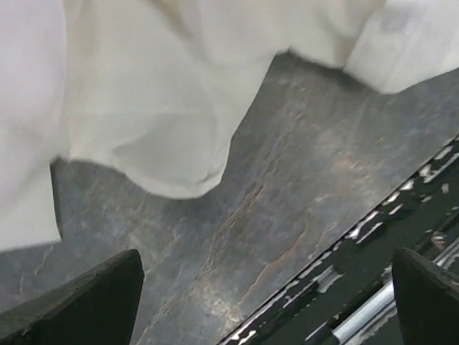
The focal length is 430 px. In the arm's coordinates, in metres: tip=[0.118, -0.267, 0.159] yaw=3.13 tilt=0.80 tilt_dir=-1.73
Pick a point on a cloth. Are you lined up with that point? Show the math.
Cloth: pixel (121, 54)
Spot straight below the gripper: (236, 213)
Offset right in the image ~ -0.065 m
Offset up in the image ~ 0.094 m
Image right, in the arm's axes = (cos(yaw), sin(yaw)) = (cos(3.13), sin(3.13)) = (-1.000, 0.012)
Image up, in the arm's axes = (-sin(yaw), cos(yaw)) = (-0.012, -1.000)
Move = offset right * image right + offset up * image up = -0.065 * (-1.000, 0.012) + 0.094 * (-0.012, -1.000) = (0.064, -0.095) m
Goal = tip + move = (0.118, -0.267) + (0.064, -0.095) = (0.182, -0.362) m
Length of the move = sqrt(0.064**2 + (-0.095)**2) = 0.115 m
Lined up (within 0.02 m)? 0.115 >= 0.02, so no
